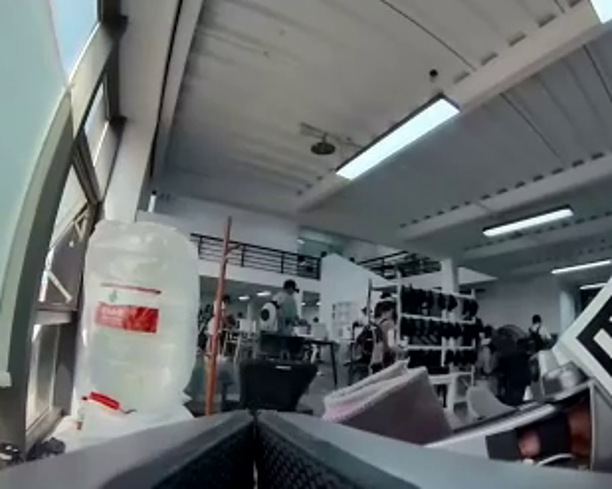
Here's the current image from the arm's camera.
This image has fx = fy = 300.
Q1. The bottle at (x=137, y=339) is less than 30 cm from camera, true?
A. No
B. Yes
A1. A. No

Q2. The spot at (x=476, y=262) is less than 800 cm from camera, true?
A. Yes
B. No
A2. A. Yes

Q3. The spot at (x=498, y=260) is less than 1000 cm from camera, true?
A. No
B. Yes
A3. B. Yes

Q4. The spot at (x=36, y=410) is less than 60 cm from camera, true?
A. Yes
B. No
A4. B. No

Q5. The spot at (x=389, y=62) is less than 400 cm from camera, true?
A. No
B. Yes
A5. B. Yes

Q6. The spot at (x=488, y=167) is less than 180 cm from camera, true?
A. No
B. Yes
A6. A. No

